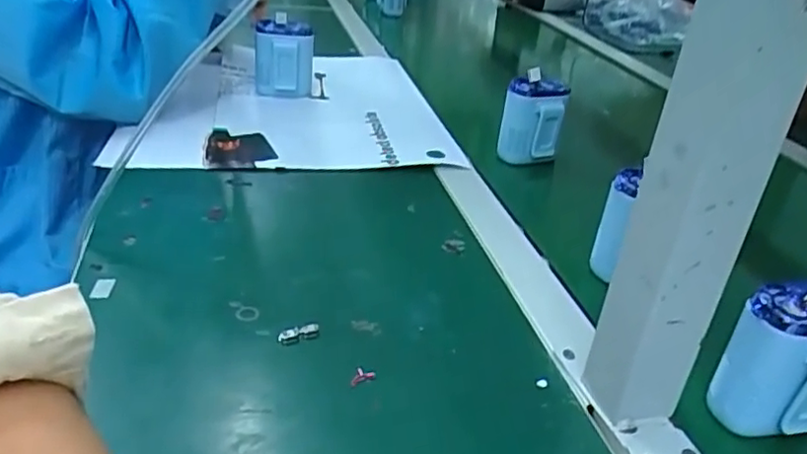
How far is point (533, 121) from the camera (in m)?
0.643
